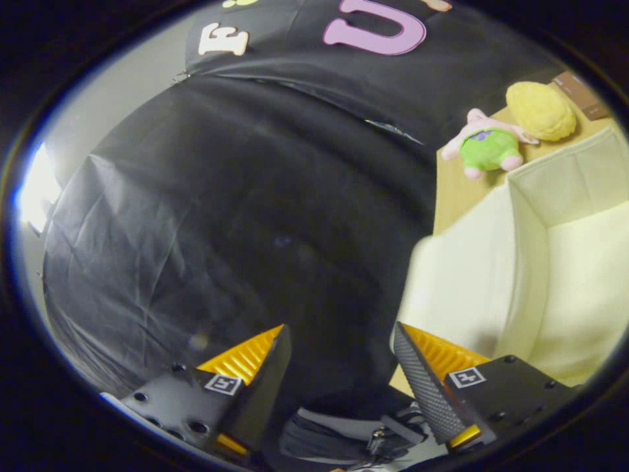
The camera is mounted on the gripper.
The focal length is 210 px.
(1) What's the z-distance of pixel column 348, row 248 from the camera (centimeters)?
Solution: 59.3 centimeters
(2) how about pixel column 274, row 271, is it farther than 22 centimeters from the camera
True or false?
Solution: true
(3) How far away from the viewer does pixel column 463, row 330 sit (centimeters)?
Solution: 25.6 centimeters
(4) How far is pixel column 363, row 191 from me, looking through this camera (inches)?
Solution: 25.2 inches
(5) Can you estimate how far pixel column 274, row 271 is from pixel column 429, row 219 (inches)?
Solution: 21.4 inches
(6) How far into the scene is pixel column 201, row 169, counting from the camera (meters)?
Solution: 0.516 meters
